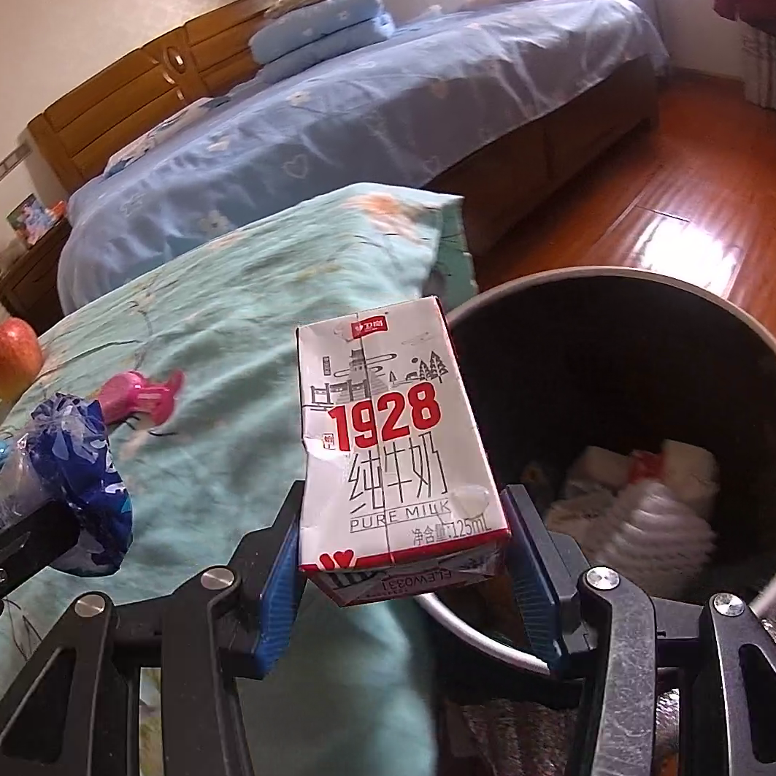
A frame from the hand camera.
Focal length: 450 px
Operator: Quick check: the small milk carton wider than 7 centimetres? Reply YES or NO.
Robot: NO
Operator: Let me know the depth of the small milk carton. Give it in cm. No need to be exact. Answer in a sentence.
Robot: The camera depth at the small milk carton is 10 centimetres.
